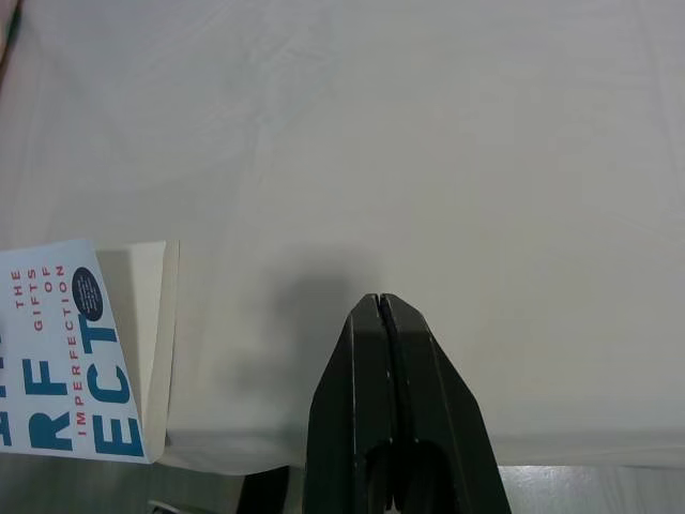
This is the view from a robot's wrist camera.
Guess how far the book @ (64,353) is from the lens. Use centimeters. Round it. 28
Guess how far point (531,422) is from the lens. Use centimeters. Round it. 24
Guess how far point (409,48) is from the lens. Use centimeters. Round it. 32
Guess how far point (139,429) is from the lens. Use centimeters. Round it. 27
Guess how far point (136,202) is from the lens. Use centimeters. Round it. 34
